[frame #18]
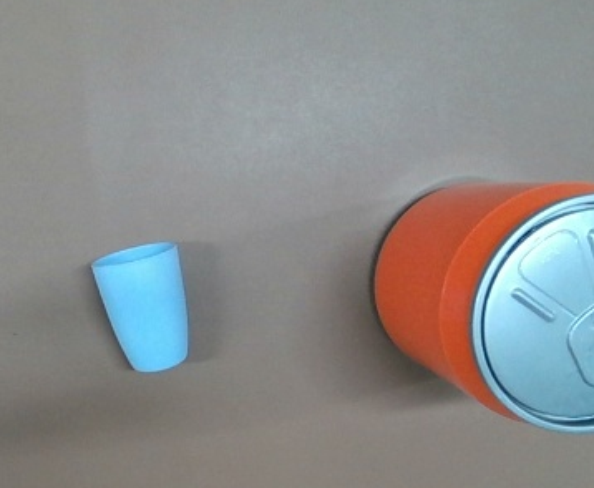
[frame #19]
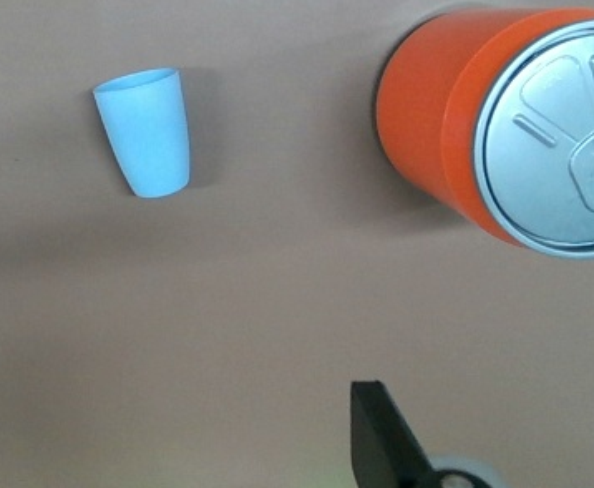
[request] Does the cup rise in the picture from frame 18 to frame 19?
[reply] Yes
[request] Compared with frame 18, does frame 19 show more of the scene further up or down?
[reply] Down
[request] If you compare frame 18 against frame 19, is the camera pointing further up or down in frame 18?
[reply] Up
